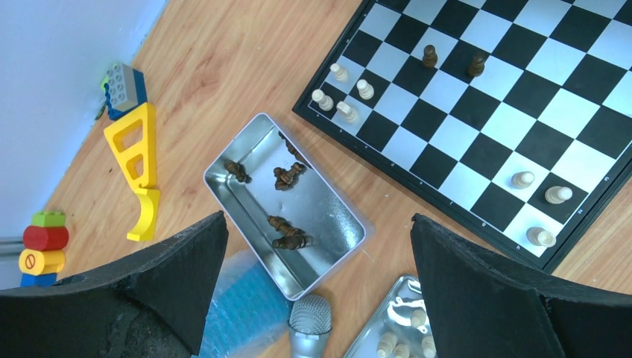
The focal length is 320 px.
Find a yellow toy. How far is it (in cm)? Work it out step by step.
Position in the image: (141, 234)
Edges: (139, 240), (147, 189)
Apparent span = sqrt((147 - 139)**2 + (240 - 189)**2) = 52 px
Real span ~ 7.5 cm
Depth = focal length * real span / apparent span = 320 * 7.5 / 52 = 46.2 cm
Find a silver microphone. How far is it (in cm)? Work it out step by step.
Position in the image: (310, 317)
Edges: (289, 325), (331, 325)
Apparent span = 331 - 289 = 42 px
Real span ~ 4.4 cm
Depth = focal length * real span / apparent span = 320 * 4.4 / 42 = 33.5 cm
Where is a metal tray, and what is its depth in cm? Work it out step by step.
Position in the image: (312, 205)
Edges: (246, 238), (320, 171)
Apparent span = sqrt((320 - 246)**2 + (238 - 171)**2) = 100 px
Real span ~ 11.7 cm
Depth = focal length * real span / apparent span = 320 * 11.7 / 100 = 37.4 cm
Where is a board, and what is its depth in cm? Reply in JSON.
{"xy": [451, 130], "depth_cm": 32.8}
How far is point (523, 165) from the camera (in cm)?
30.3
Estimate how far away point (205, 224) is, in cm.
12.2
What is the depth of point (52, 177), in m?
0.564
